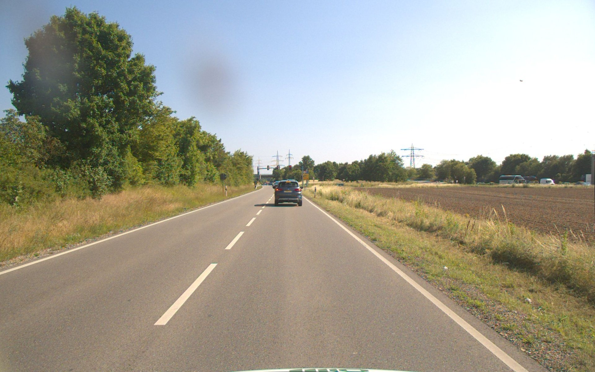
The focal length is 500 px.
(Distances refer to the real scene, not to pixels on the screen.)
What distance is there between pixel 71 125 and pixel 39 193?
500 centimetres

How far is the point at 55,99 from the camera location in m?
21.8

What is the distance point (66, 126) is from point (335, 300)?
63.0 ft

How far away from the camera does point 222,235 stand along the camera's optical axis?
46.3ft

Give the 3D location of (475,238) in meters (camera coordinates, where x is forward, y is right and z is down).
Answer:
(12.81, 4.42, 1.36)

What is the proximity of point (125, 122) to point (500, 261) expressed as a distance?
20.4 meters

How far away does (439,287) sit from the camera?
744 cm

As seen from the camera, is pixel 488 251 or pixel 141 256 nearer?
pixel 141 256

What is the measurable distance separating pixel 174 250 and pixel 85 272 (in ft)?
9.12

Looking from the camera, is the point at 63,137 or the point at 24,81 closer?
the point at 63,137

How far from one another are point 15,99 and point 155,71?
655 cm

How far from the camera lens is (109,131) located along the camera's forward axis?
23.2m

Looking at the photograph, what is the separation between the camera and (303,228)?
16.6m

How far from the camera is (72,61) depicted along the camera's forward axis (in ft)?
82.5

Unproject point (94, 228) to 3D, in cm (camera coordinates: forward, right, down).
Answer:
(1500, -623, 128)

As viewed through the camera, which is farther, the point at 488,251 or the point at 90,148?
the point at 90,148

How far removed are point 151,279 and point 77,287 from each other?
41.4 inches

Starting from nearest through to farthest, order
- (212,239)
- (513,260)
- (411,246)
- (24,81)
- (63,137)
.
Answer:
1. (513,260)
2. (411,246)
3. (212,239)
4. (63,137)
5. (24,81)

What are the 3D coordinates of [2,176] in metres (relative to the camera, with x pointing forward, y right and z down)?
(15.94, -9.57, -0.19)

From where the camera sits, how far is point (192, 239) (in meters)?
13.3

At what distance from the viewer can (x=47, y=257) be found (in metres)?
10.0

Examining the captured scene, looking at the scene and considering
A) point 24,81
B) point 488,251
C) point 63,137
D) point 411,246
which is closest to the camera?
point 488,251

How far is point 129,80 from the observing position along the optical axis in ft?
79.0
